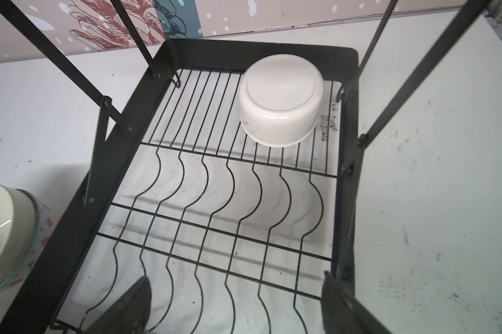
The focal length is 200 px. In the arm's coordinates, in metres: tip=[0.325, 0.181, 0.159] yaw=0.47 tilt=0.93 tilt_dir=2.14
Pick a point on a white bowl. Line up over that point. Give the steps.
White bowl: pixel (280, 100)
Going straight down, the gripper lands at: (251, 280)
Gap right in the picture ≈ 0.044 m
Gap up in the picture ≈ 0.173 m
Picture right, in the arm's axes = (cos(yaw), sin(yaw)) = (cos(0.47), sin(0.47)) = (0.892, 0.453)
Picture up, in the arm's axes = (-sin(yaw), cos(yaw)) = (-0.453, 0.892)
Move = gap right × picture right + gap up × picture up = 0.044 × (0.892, 0.453) + 0.173 × (-0.453, 0.892) = (-0.039, 0.174) m
New position = tip + move = (0.325, 0.181) + (-0.039, 0.174) = (0.286, 0.355) m
Length of the move = √((-0.039)² + 0.174²) = 0.178 m
Lined up before the move (within 0.02 m)? 0.178 ≥ 0.02, so no
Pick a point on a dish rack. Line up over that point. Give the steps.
Dish rack: pixel (261, 49)
Going straight down, the gripper lands at: (251, 280)
Gap right in the picture ≈ 0.028 m
Gap up in the picture ≈ 0.281 m
Picture right, in the arm's axes = (cos(yaw), sin(yaw)) = (cos(0.47), sin(0.47)) = (0.892, 0.453)
Picture up, in the arm's axes = (-sin(yaw), cos(yaw)) = (-0.453, 0.892)
Move = gap right × picture right + gap up × picture up = 0.028 × (0.892, 0.453) + 0.281 × (-0.453, 0.892) = (-0.102, 0.263) m
New position = tip + move = (0.325, 0.181) + (-0.102, 0.263) = (0.223, 0.444) m
Length of the move = √((-0.102)² + 0.263²) = 0.282 m
Lined up before the move (within 0.02 m)? 0.282 ≥ 0.02, so no
